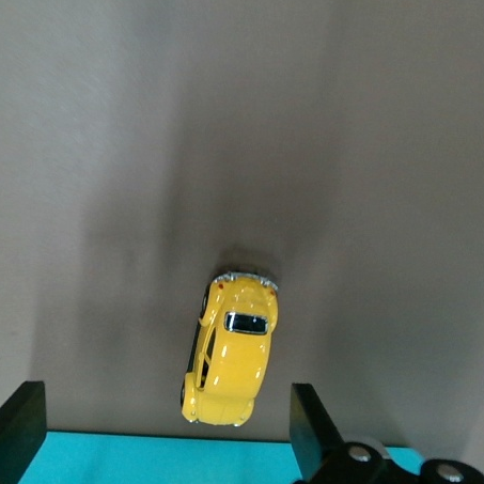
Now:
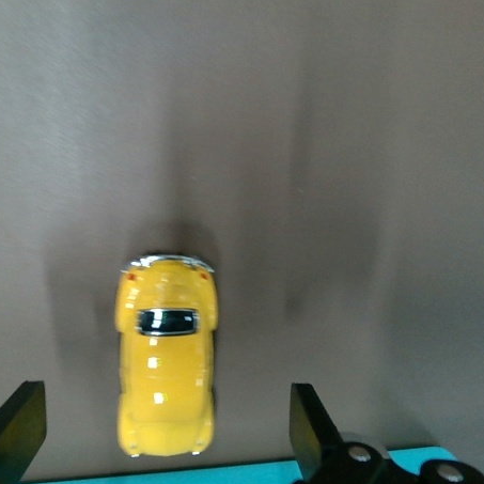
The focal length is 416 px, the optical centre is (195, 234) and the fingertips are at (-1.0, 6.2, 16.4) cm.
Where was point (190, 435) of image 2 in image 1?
[238, 411]
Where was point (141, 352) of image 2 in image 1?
[222, 343]
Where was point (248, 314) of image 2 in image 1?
[293, 326]
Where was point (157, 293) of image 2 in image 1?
[241, 301]
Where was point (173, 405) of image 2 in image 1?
[233, 387]
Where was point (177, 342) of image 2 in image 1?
[248, 339]
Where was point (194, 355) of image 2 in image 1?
[258, 351]
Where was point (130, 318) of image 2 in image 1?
[216, 317]
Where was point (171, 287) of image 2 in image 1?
[249, 298]
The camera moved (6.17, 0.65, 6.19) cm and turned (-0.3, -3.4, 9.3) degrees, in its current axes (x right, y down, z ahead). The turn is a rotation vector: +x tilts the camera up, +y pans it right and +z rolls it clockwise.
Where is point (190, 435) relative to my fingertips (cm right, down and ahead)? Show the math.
In image 1: (238, 411)
Lens distortion: small
With the camera's turn undone = (238, 411) rotated by (0.3, 3.4, -9.3) degrees = (291, 399)
Shift in x = 291 − 190 = 101 px
Pixels from centre = 291 − 195 = 96 px
Depth = (focal length × move right − pixels from centre × move ahead) / shift = (416 × 6.17 − 96 × 6.19) / 101 = (2566.72 − 594.24) / 101 = 1972.48 / 101 = 19.5 cm
Right of the camera = (x − centre x) × depth / focal length = (190 − 195) × 19.5 / 416 = -0.2 cm
Down from the camera = (y − centre y) × depth / focal length = (435 − 234) × 19.5 / 416 = 9.4 cm
From the fingertips = (right, down, depth) − fingertips = (-0.2, 9.4, 19.5) − (-1.0, 6.2, 16.4) = (0.8, 3.2, 3.1) cm
If I closed now, would that point be between the fingertips? no
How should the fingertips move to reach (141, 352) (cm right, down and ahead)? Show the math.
In image 1: (222, 343)
Lens distortion: small
With the camera's turn undone = (222, 343) rotated by (0.3, 3.4, -9.3) degrees = (264, 334)
Shift in x = 264 − 141 = 123 px
Pixels from centre = 264 − 195 = 69 px
Depth = (focal length × move right − pixels from centre × move ahead) / shift = (416 × 6.17 − 69 × 6.19) / 123 = (2566.72 − 427.11) / 123 = 2139.61 / 123 = 17.4 cm
Right of the camera = (x − centre x) × depth / focal length = (141 − 195) × 17.4 / 416 = -2.3 cm
Down from the camera = (y − centre y) × depth / focal length = (352 − 234) × 17.4 / 416 = 4.9 cm
From the fingertips = (right, down, depth) − fingertips = (-2.3, 4.9, 17.4) − (-1.0, 6.2, 16.4) = (-1.3, -1.3, 1.0) cm
If I closed now, would that point be between the fingertips? maybe
